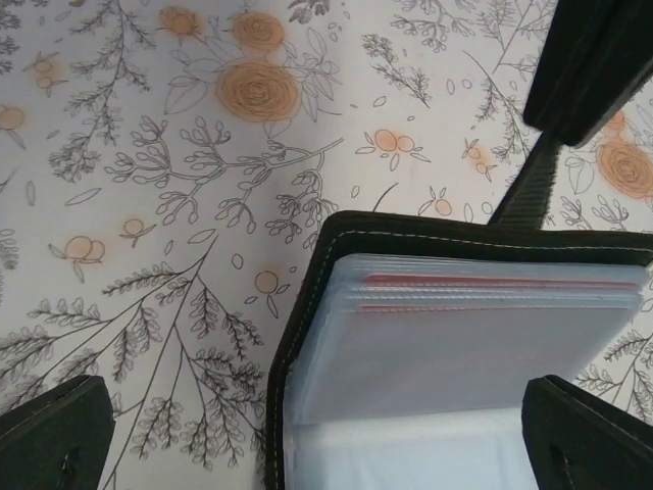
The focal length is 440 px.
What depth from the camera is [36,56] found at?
0.188 m

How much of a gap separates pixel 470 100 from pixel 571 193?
0.232ft

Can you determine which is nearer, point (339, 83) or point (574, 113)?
point (574, 113)

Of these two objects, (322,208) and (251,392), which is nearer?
(251,392)

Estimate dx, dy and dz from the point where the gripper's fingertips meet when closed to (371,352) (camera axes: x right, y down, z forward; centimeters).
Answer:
(1.4, -0.5, 2.5)

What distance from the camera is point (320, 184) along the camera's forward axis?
0.194 meters

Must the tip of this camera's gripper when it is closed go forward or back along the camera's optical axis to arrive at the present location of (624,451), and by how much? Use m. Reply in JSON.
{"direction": "back", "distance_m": 0.028}

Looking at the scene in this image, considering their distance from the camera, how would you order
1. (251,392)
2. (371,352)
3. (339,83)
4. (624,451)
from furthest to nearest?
1. (339,83)
2. (251,392)
3. (371,352)
4. (624,451)

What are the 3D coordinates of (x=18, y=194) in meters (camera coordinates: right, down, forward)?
(-0.116, -0.019, 0.160)

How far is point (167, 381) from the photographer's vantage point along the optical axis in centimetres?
14.6

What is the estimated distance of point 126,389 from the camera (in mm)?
142

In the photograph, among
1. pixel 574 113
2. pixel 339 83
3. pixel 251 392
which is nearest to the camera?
pixel 574 113

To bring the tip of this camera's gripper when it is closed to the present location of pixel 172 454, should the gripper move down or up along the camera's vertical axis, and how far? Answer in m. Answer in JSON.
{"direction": "down", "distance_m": 0.032}

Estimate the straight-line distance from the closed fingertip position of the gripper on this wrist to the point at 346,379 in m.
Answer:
0.035

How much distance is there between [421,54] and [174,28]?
0.132m

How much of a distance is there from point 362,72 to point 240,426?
0.583ft

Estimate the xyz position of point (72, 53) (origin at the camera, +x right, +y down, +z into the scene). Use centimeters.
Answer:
(-11.4, -8.6, 19.3)

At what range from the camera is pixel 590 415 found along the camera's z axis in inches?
2.94

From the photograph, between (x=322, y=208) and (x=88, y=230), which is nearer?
(x=88, y=230)

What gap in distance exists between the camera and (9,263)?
0.150m

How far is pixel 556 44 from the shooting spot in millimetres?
90

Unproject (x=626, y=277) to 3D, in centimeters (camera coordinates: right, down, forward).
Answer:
(8.4, 0.9, 12.5)

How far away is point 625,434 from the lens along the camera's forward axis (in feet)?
0.222

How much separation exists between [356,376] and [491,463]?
7.1 centimetres

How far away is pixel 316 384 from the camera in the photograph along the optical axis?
12.9 centimetres

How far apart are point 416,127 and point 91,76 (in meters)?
0.153

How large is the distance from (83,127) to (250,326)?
10.9 centimetres
